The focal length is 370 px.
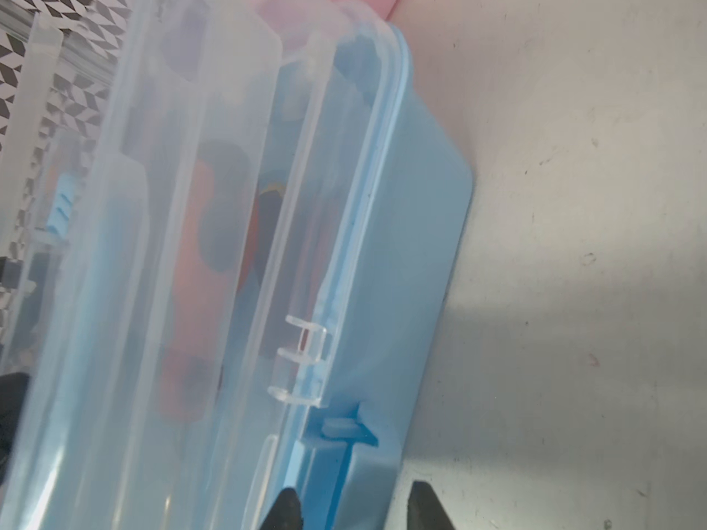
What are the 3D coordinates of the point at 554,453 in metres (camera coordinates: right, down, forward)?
(0.065, 0.058, 0.126)

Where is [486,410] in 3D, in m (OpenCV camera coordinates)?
(0.048, 0.050, 0.140)

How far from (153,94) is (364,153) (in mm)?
51

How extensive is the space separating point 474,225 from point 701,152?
2.63 inches

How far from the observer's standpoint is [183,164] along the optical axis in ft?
0.259

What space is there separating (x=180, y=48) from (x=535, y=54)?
0.143 m

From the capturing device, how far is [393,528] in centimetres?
14.7

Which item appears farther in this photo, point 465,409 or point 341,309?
point 465,409

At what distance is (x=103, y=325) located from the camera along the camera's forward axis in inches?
2.83

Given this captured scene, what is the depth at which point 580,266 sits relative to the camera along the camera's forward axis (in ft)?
0.445

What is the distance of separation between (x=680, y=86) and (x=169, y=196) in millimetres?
158

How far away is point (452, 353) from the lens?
0.501 ft

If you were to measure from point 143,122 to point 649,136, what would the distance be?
0.151 meters

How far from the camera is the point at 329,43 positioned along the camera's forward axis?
9.7 cm

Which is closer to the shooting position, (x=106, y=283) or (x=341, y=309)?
(x=106, y=283)

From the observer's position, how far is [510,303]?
145 millimetres

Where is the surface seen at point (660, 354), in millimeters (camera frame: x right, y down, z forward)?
(89, 25, 118)

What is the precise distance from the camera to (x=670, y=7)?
0.463ft

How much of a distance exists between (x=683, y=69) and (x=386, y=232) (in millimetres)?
106

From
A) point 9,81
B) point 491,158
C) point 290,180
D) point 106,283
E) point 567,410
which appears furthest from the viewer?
point 9,81

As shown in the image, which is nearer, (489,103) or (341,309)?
(341,309)

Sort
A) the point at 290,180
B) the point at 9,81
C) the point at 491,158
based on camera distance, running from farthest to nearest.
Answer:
the point at 9,81, the point at 491,158, the point at 290,180

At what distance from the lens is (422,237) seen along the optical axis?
0.138 meters
